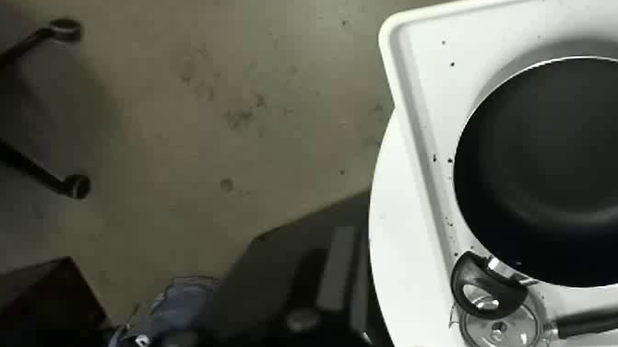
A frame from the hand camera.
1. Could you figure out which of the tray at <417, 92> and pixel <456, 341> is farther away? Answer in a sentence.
Pixel <456, 341> is the more distant one.
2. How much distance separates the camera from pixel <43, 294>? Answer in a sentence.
It's 219.7 cm away.
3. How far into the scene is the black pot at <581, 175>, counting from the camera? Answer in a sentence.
I'd say 71.9 cm.
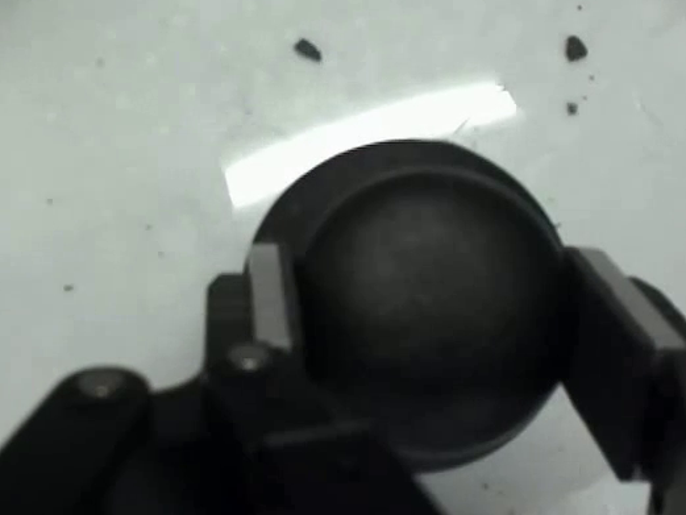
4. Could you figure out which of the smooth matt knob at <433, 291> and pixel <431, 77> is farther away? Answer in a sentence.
Pixel <431, 77> is the more distant one.
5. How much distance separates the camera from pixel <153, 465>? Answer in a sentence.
It's 11.6 cm away.
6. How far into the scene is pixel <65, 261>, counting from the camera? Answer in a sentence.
I'd say 22.9 cm.
